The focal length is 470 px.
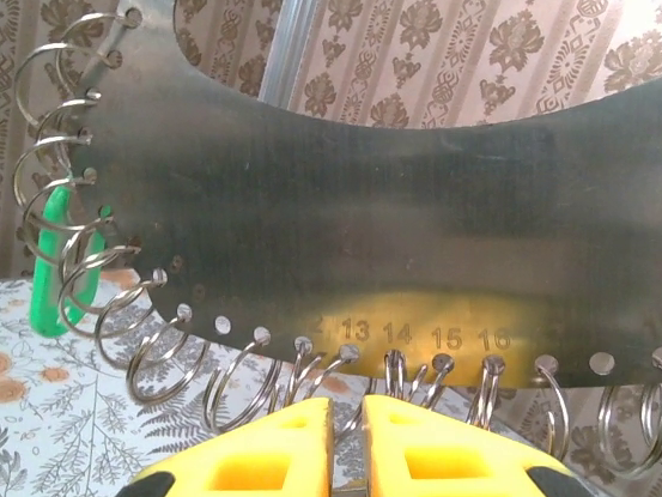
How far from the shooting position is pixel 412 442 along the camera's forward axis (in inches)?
2.78

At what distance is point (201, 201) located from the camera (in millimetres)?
103

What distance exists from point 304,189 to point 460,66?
1.940ft

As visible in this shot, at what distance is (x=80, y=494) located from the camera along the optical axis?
0.330 metres

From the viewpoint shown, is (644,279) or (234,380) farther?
(234,380)

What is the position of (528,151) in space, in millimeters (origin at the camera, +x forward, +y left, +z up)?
(83, -36, 18)

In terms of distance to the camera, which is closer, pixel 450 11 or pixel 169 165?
pixel 169 165

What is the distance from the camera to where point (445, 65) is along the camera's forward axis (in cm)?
62.3

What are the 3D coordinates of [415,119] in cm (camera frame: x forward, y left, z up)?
(65.7, -12.1, 18.4)

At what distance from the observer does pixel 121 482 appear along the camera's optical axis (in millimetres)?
347

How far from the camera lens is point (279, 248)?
0.101 meters

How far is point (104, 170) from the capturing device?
107 mm

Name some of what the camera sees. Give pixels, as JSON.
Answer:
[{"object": "ring-fringed grey metal plate", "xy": [436, 216]}]

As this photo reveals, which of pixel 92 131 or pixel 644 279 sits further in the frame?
pixel 92 131

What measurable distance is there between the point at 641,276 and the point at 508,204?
0.088 ft

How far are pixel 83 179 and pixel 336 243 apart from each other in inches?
2.40

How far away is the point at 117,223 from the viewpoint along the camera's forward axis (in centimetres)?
11.0

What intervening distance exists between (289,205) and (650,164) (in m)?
0.067
